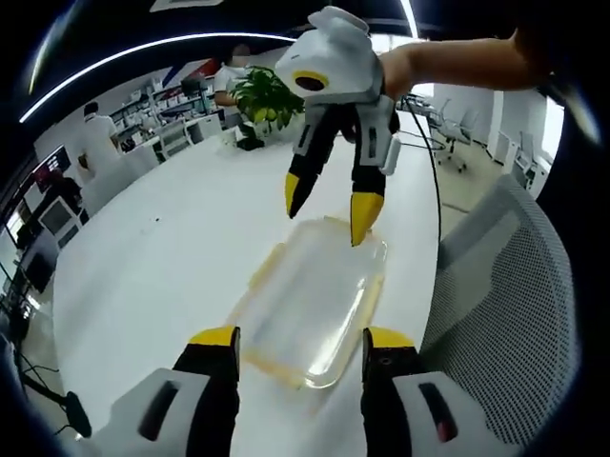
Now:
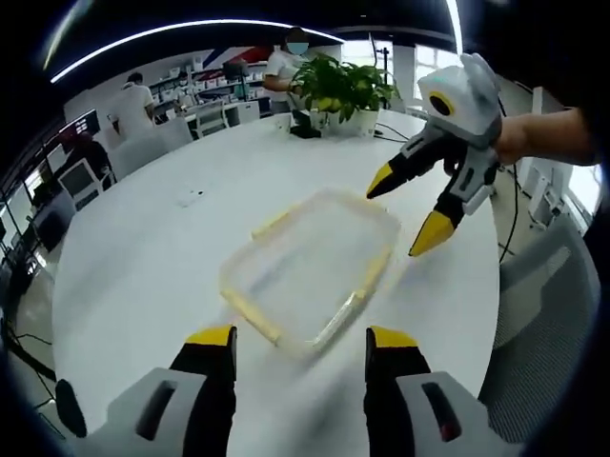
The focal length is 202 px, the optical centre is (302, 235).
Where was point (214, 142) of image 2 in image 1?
[173, 166]
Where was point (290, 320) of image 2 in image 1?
[218, 312]
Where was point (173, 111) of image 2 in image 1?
[139, 135]
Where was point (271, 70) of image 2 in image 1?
[219, 86]
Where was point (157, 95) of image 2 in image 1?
[122, 121]
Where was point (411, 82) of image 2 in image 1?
hidden
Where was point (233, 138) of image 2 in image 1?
[188, 160]
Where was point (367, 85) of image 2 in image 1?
hidden
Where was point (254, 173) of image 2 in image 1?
[201, 194]
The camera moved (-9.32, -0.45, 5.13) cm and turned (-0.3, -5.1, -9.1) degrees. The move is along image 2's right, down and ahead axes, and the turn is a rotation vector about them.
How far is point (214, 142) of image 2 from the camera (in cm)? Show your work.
In image 1: (173, 166)
Lens distortion: too large to triangulate
Depth by eye ≈ 74.7 cm
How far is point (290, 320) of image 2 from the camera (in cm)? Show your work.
In image 1: (218, 312)
Lens distortion: too large to triangulate
Depth by eye ≈ 19.9 cm
